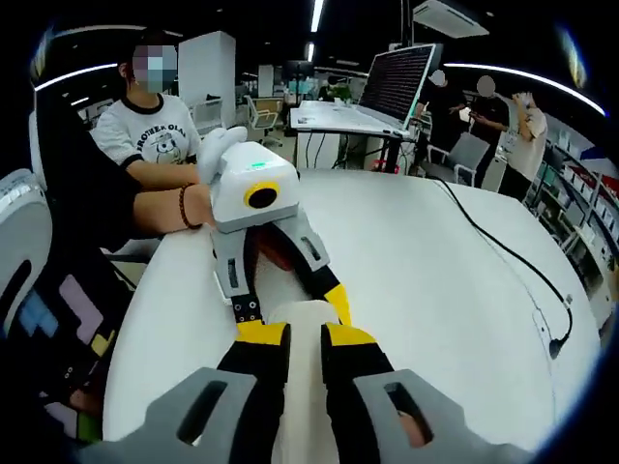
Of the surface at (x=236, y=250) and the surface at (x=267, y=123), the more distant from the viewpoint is the surface at (x=267, y=123).
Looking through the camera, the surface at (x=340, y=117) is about 0.46 m away.
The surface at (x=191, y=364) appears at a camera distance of 0.13 m.
